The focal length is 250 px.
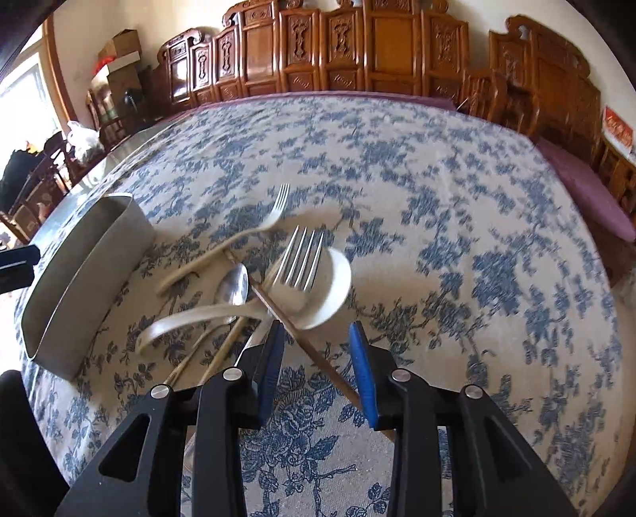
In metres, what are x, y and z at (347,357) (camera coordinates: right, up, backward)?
(0.018, -0.053, -0.140)

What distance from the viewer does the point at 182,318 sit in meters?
0.139

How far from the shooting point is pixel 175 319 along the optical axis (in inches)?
5.48

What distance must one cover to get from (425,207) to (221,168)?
0.264 metres

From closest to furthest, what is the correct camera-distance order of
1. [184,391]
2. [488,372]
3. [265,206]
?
[184,391], [488,372], [265,206]

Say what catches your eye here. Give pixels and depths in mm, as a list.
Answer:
- chopstick (311, 350): 141 mm

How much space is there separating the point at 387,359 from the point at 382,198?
176mm

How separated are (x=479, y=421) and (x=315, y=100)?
24.13 inches

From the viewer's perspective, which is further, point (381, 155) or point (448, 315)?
point (381, 155)

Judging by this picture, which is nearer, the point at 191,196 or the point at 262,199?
the point at 262,199

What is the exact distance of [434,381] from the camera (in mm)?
122

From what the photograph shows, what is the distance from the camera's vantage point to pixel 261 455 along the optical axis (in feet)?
0.349

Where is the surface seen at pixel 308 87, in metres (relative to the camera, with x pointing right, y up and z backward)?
(-0.042, 0.923, -0.999)

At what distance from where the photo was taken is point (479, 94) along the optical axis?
0.503 metres

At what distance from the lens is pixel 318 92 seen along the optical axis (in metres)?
0.945

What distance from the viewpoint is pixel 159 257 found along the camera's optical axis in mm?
211

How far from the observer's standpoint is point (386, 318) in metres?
0.152

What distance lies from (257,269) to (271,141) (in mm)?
249
